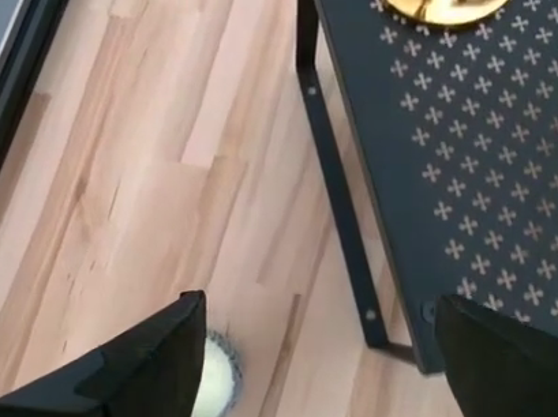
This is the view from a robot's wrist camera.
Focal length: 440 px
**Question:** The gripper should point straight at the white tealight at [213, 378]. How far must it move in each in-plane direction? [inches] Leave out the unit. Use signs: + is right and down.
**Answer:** -2.1, +4.5

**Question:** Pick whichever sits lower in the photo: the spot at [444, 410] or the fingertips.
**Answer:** the spot at [444, 410]

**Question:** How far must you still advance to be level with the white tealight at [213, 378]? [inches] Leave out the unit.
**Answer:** 5.0

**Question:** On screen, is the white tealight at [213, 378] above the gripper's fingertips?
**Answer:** no

